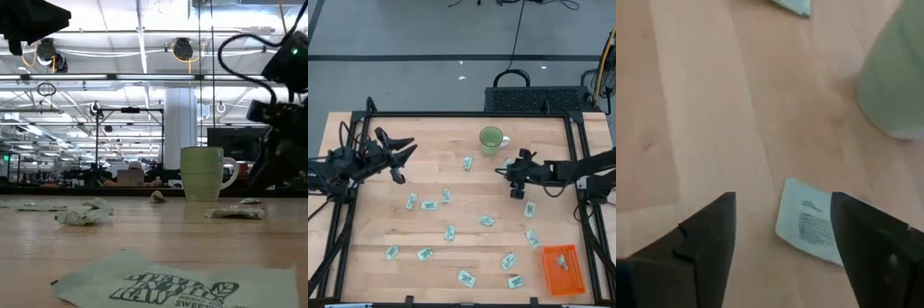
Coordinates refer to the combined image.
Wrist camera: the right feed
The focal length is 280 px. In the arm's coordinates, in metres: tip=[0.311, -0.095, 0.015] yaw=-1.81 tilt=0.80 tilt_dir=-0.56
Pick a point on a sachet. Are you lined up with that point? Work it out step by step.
Sachet: at (808, 222)
Where the gripper would land if lowered straight down: (761, 214)
Error right in the image ≈ 0.025 m
Error up in the image ≈ -0.003 m
Image right, in the arm's axes = (cos(yaw), sin(yaw)) = (cos(-1.81), sin(-1.81)) = (-0.237, -0.972)
Image up, in the arm's axes = (-sin(yaw), cos(yaw)) = (0.972, -0.237)
Move = error right × image right + error up × image up = 0.025 × (-0.237, -0.972) + (-0.003) × (0.972, -0.237) = (-0.009, -0.024) m
Target = tip + move = (0.311, -0.095) + (-0.009, -0.024) = (0.302, -0.119) m
Length of the move = √((-0.009)² + (-0.024)²) = 0.026 m
Lined up (within 0.02 m)? 0.026 ≥ 0.02, so no
